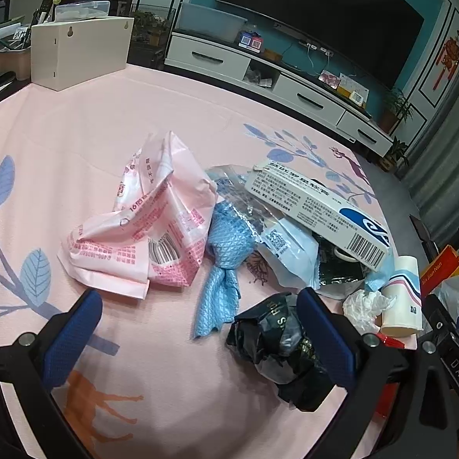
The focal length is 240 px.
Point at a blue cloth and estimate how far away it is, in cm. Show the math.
Position in the image: (230, 237)
Opposite edges: (218, 330), (235, 211)
Size in the image = sqrt((235 - 218)^2 + (330 - 211)^2) = 120 px
Physical size: about 8.6 cm
Depth = focal length * physical size / size in the image = 240 * 8.6 / 120 = 17.2 cm
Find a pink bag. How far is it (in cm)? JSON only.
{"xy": [154, 235], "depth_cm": 15.1}
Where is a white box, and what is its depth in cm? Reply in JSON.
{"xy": [70, 54], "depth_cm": 27.2}
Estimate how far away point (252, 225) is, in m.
0.172
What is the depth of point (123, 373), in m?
0.120
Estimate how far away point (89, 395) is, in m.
0.104
